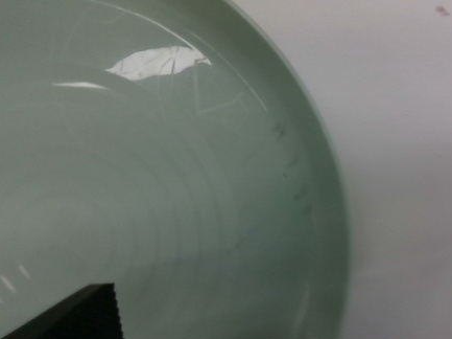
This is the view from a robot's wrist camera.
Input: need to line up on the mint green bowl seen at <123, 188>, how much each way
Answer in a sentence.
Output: That's 6.6 centimetres left and 1.6 centimetres up.
